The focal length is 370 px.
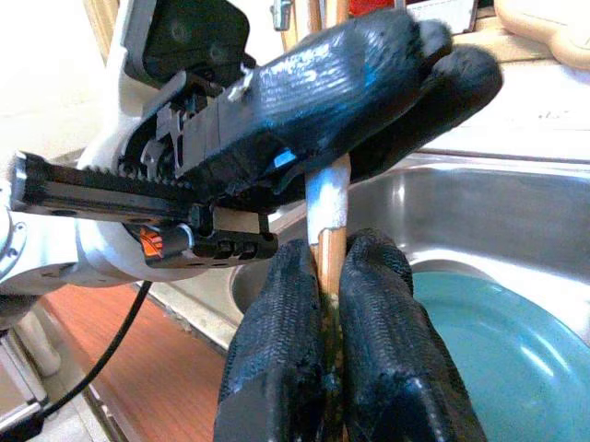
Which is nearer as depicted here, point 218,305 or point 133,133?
point 133,133

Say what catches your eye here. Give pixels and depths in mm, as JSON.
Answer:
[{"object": "teal plate", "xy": [501, 350], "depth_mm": 345}]

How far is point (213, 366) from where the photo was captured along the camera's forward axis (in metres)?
0.26

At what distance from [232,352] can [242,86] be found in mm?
52

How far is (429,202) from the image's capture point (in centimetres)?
51.6

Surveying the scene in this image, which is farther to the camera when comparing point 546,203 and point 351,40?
point 546,203

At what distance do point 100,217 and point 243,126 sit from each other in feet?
0.18

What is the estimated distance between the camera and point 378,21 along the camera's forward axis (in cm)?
6.2

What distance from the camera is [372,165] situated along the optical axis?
10.3cm

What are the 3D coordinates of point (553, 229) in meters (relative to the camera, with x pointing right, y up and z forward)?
(0.303, -0.015, 0.426)

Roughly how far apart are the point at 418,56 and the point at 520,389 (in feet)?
1.16

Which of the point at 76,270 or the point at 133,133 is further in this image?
the point at 76,270

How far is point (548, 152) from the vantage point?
44.9cm

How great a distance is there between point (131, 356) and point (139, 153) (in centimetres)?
22.0

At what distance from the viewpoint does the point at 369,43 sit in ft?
0.20

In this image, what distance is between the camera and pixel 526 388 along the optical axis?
31.4cm

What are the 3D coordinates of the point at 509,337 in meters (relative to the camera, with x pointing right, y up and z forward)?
(0.207, -0.116, 0.350)

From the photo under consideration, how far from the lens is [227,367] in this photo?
0.208 ft
